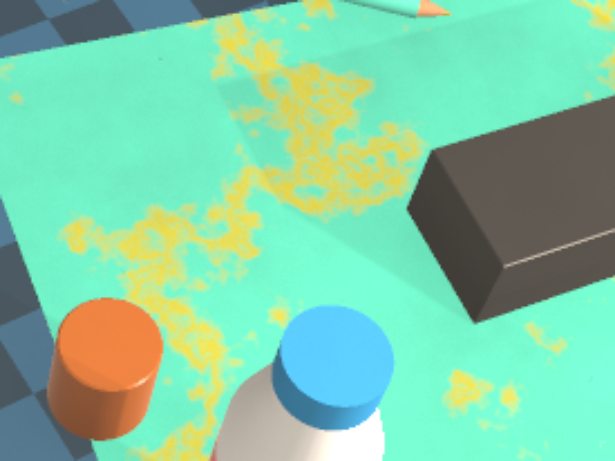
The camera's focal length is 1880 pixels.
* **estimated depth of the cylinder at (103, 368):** 59.6 centimeters
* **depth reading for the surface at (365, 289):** 67.5 centimeters
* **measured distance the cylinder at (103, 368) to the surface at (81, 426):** 2.8 centimeters
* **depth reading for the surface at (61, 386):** 60.4 centimeters
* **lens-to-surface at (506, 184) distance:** 66.5 centimeters
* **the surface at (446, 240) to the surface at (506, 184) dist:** 3.1 centimeters
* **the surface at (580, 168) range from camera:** 67.5 centimeters
